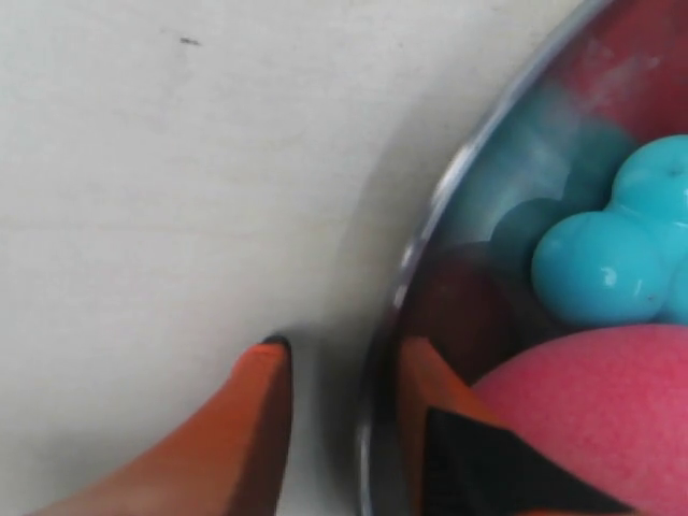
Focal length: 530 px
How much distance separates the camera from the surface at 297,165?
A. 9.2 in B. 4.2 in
B
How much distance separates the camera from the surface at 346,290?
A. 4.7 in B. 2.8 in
A
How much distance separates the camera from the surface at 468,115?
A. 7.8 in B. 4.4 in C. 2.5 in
B
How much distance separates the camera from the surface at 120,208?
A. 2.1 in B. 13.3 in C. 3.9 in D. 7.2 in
C
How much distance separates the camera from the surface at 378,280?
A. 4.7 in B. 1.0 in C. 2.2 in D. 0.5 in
A
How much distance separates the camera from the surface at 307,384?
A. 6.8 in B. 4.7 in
B
